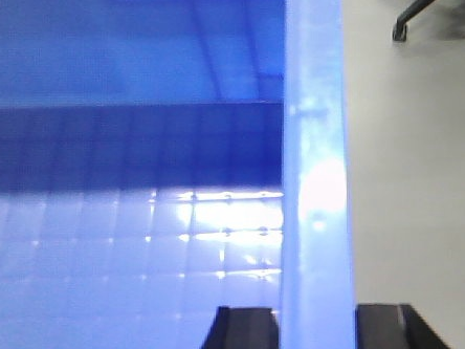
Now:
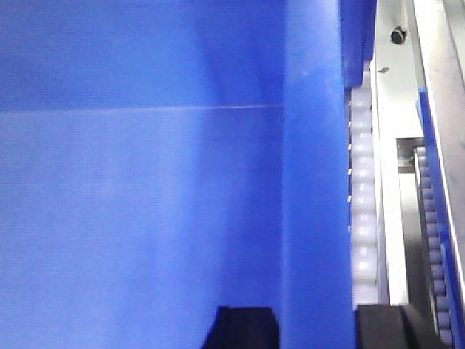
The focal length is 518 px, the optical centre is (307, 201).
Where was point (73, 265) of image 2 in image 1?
[64, 250]
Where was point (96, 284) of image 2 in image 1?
[87, 269]
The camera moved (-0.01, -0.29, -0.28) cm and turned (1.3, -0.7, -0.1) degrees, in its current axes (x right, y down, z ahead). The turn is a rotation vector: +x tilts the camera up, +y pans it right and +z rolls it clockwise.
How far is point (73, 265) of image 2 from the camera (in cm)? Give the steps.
Match in image 1: (64, 250)
Lens distortion: small
Corrected for the turn = (64, 250) rotated by (-1.3, 0.7, 0.1) degrees = (71, 261)
Parallax in y = 261 − 265 = -4 px, too small to triangulate
Depth by eye ≈ 29.0 cm
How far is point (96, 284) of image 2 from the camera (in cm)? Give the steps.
Match in image 1: (87, 269)
Lens distortion: small
Corrected for the turn = (87, 269) rotated by (-1.3, 0.7, 0.1) degrees = (94, 280)
Parallax in y = 280 − 284 = -4 px, too small to triangulate
Depth by eye ≈ 28.4 cm
